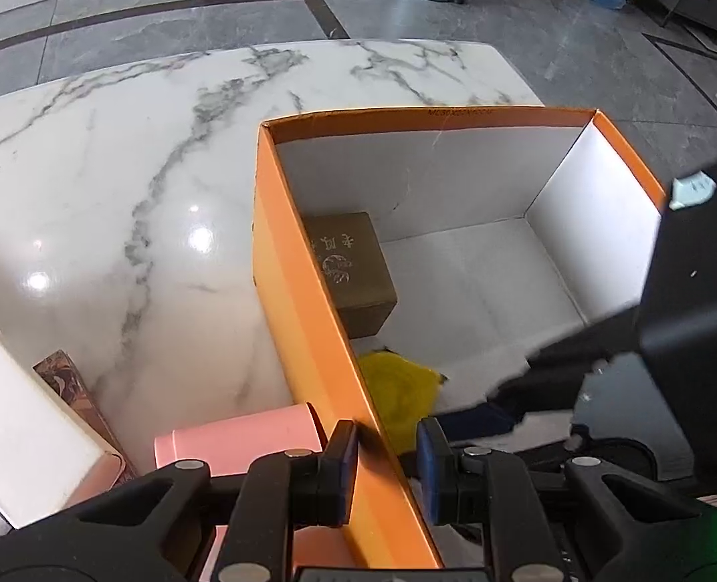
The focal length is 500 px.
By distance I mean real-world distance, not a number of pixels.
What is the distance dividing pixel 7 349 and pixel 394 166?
0.209 meters

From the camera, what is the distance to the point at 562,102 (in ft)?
3.901

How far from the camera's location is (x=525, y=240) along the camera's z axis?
13.23 inches

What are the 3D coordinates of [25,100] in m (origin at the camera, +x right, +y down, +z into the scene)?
(-0.278, -0.160, 0.324)

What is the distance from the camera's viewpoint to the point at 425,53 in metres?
0.444

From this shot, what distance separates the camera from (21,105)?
320 millimetres

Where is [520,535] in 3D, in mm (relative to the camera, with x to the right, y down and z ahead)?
(24, 37, 67)

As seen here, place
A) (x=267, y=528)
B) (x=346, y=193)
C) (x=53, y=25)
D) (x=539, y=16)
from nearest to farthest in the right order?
(x=267, y=528), (x=346, y=193), (x=53, y=25), (x=539, y=16)

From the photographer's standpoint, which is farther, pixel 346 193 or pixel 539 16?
pixel 539 16

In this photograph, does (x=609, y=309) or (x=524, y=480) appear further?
(x=609, y=309)

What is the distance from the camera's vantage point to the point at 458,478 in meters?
0.100

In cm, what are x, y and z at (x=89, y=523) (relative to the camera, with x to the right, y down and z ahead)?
(-4.4, 3.6, 6.5)

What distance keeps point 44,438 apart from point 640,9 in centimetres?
274.9

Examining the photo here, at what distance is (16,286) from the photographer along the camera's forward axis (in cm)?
24.5

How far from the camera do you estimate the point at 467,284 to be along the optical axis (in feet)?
1.002

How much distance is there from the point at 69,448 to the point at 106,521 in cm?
12.6

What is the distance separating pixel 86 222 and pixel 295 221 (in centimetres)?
18.5

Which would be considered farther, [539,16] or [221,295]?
[539,16]

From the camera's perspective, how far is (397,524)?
140 mm

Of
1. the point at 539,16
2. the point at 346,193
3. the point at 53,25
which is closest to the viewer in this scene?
the point at 346,193

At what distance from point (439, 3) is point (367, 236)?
1.436m

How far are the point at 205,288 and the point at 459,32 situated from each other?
4.270 feet

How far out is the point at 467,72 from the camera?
44.1 cm
